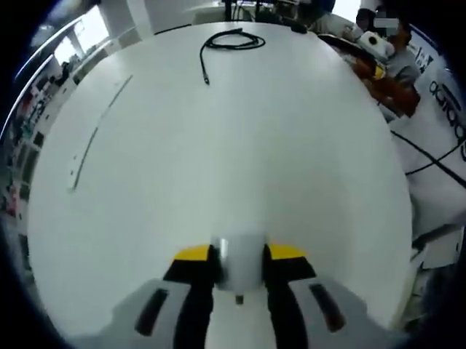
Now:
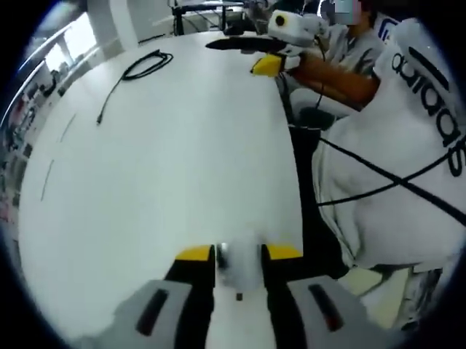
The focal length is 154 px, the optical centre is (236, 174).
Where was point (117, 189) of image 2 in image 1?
[294, 165]
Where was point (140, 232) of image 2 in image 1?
[338, 210]
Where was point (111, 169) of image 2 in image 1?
[269, 140]
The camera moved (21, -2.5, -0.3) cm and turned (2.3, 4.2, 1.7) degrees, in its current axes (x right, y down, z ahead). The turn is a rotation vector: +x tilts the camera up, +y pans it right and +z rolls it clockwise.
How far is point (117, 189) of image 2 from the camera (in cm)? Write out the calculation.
In image 1: (294, 165)
Lens distortion: too large to triangulate
Depth ≈ 16.1 cm
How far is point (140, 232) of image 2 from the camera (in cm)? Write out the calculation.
In image 1: (338, 210)
Lens distortion: too large to triangulate
Depth ≈ 14.2 cm
